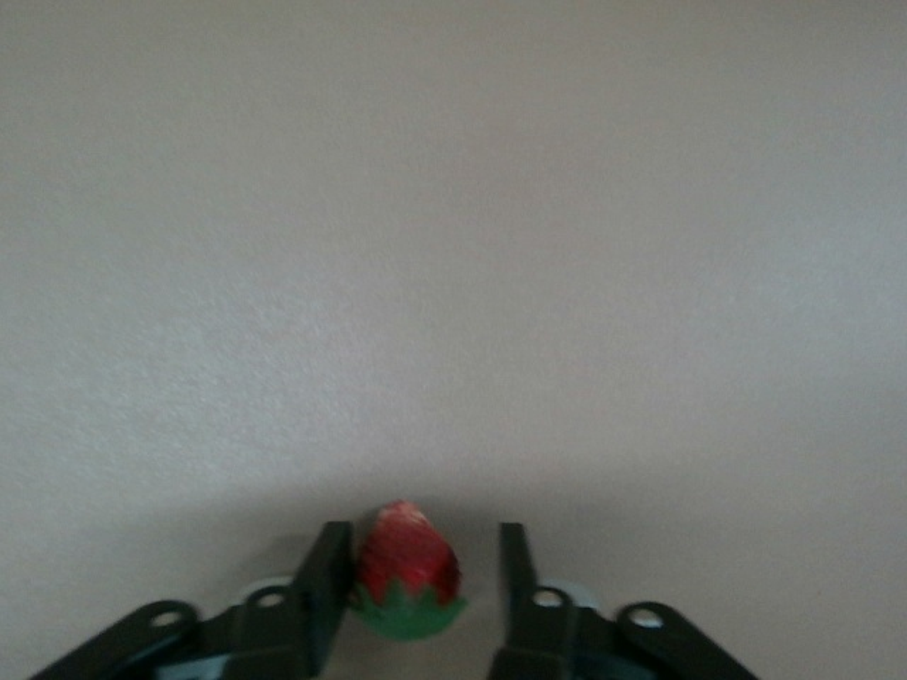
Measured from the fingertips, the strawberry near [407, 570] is 2cm away.
